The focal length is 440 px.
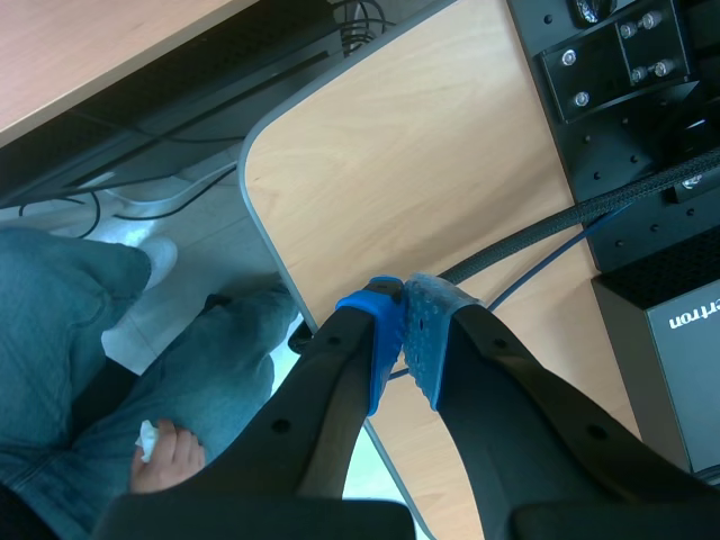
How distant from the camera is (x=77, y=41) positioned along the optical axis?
0.324 m

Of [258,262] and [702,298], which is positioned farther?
[258,262]

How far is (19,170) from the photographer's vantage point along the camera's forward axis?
0.494 meters

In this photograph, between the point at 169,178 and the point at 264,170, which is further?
the point at 169,178

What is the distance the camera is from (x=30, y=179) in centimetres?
50.3

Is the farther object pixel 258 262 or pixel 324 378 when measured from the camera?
pixel 258 262

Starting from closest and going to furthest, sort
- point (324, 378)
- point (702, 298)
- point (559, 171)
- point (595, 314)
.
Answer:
point (324, 378) < point (702, 298) < point (559, 171) < point (595, 314)

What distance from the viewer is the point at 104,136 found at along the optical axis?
1.607 ft

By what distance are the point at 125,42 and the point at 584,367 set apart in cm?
45.6

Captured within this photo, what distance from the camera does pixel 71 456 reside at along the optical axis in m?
0.520

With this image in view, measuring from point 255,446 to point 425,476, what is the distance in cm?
40.3

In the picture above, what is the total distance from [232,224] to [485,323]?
3.286ft

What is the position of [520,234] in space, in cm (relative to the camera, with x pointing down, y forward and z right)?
(-3.3, 33.6, 11.9)

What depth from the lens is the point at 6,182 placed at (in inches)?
19.64

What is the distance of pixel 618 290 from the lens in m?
0.334

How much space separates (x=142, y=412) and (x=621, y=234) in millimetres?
592

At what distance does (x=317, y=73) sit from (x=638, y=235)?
17.85 inches

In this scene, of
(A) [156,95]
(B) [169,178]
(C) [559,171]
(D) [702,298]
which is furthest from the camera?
(B) [169,178]

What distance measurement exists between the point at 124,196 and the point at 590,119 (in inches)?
38.92

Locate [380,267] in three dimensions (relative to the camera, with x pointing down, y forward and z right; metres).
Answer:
(-0.009, 0.364, 0.014)

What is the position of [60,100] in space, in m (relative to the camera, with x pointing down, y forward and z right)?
(-0.137, 0.337, -0.234)

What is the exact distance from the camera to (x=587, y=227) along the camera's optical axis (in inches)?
13.81

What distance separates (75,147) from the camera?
49.2 cm
